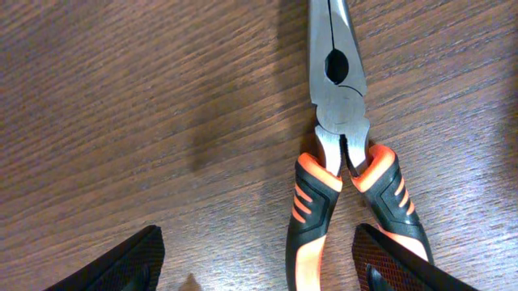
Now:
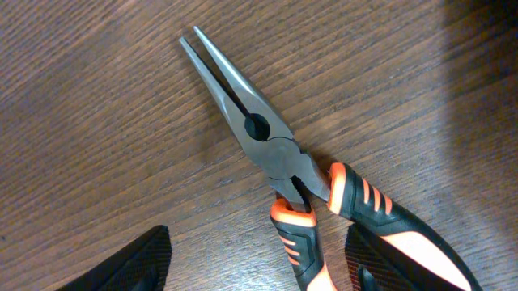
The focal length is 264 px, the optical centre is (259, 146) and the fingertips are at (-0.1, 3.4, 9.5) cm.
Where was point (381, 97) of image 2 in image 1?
[443, 64]
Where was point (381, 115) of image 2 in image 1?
[439, 85]
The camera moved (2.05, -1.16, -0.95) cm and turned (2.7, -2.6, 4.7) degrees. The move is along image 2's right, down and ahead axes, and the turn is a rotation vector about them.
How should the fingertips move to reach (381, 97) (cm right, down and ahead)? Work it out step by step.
In image 1: (443, 64)
Lens distortion: small
Corrected for the turn = (443, 64) rotated by (-2.7, 2.6, -4.7) degrees = (451, 60)
Disparity in x = 451 - 381 = 70 px
Pixels from centre = 451 - 259 = 192 px
Depth = (focal length × move right - pixels from centre × move ahead) / disparity = (264 × 2.05 - 192 × (-0.95)) / 70 = (541.2 - (-182.4)) / 70 = 723.6 / 70 = 10.3 cm
Right of the camera = (x - centre x) × depth / focal length = (381 - 259) × 10.3 / 264 = 4.8 cm
Down from the camera = (y - centre y) × depth / focal length = (97 - 146) × 10.3 / 264 = -1.9 cm
Offset = (right, down, depth) - fingertips = (4.8, -1.9, 10.3) - (-0.1, 3.4, 9.5) = (4.9, -5.3, 0.8) cm
Would the fingertips close on that exact spot? no
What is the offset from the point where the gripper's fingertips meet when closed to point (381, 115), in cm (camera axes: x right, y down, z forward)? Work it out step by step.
In image 1: (439, 85)
Lens distortion: small
Corrected for the turn = (439, 85) rotated by (-2.7, 2.6, -4.7) degrees = (450, 81)
Disparity in x = 450 - 381 = 69 px
Pixels from centre = 450 - 259 = 191 px
Depth = (focal length × move right - pixels from centre × move ahead) / disparity = (264 × 2.05 - 191 × (-0.95)) / 69 = (541.2 - (-181.45)) / 69 = 722.65 / 69 = 10.5 cm
Right of the camera = (x - centre x) × depth / focal length = (381 - 259) × 10.5 / 264 = 4.9 cm
Down from the camera = (y - centre y) × depth / focal length = (115 - 146) × 10.5 / 264 = -1.2 cm
Offset = (right, down, depth) - fingertips = (4.9, -1.2, 10.5) - (-0.1, 3.4, 9.5) = (5.0, -4.6, 1.0) cm
Would the fingertips close on that exact spot? no
